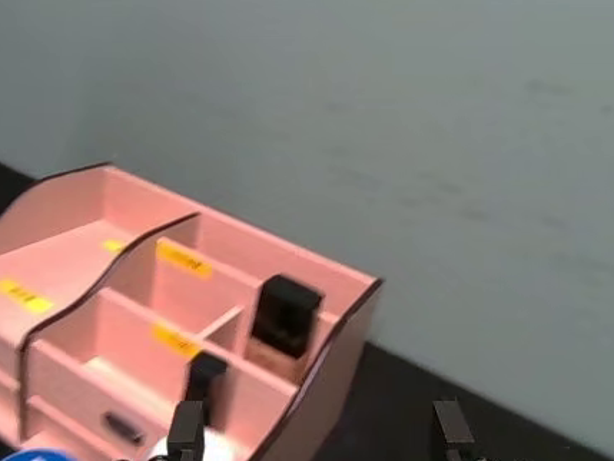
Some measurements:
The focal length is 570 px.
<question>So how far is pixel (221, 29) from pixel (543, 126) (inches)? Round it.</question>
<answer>13 inches</answer>
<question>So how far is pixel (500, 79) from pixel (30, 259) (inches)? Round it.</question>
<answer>16 inches</answer>
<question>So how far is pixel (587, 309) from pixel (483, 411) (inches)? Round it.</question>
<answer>5 inches</answer>
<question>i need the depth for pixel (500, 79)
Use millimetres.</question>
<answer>475 millimetres</answer>
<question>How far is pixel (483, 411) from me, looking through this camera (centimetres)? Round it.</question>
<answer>52 centimetres</answer>
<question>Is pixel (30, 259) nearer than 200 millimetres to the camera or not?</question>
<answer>No</answer>
